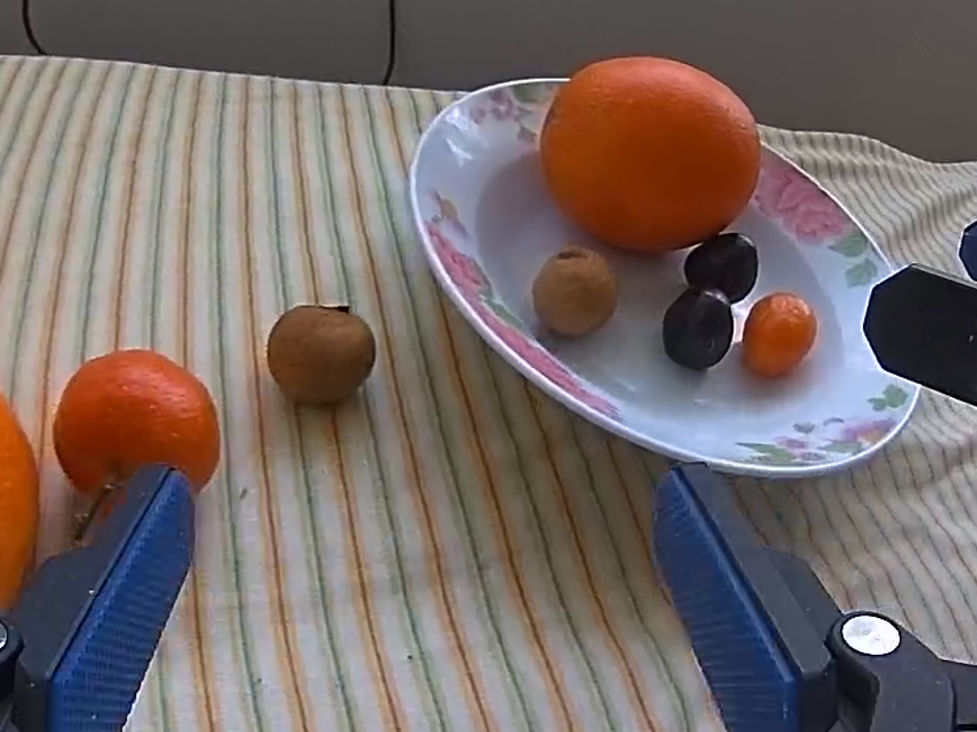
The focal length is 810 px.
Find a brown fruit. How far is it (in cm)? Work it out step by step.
Location: (318, 354)
Opposite edges: (266, 356), (376, 356)
Apparent span = 376 - 266 = 110 px
Actual span ≈ 2.7 cm
Depth = focal length × actual span / apparent span = 810 × 2.7 / 110 = 19.9 cm
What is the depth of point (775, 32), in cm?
56.0
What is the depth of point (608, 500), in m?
0.201
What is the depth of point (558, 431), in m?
0.215
